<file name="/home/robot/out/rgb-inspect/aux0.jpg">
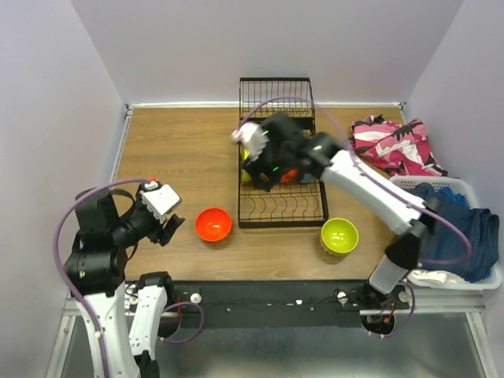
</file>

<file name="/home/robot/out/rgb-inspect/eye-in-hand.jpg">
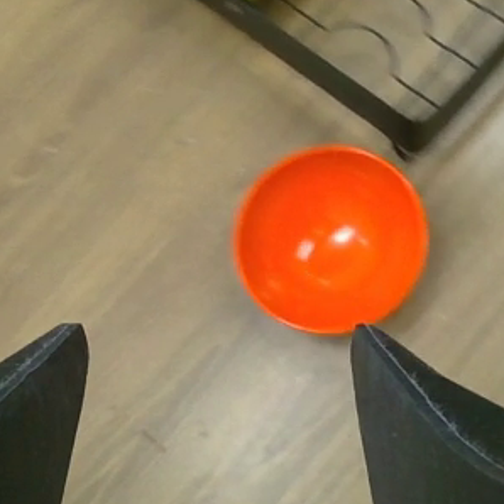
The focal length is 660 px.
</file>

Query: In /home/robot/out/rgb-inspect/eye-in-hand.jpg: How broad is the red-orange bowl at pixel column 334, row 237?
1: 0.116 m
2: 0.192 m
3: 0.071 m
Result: 1
